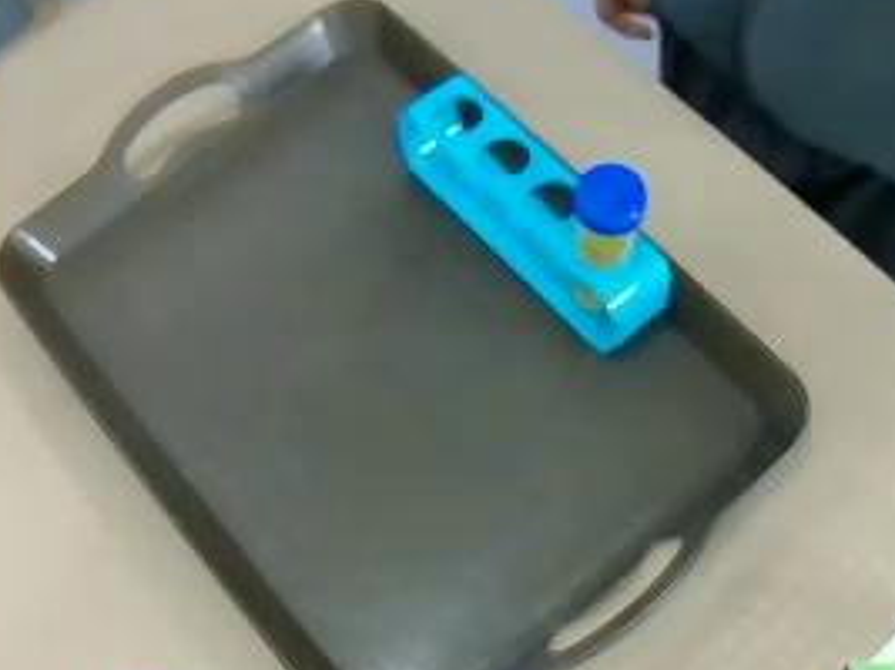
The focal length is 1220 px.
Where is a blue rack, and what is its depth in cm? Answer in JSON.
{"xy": [507, 185], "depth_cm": 62.5}
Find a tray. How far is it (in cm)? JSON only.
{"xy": [440, 494], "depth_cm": 61.4}
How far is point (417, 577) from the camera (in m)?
0.597
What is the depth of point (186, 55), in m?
0.757
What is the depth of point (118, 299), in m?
0.676
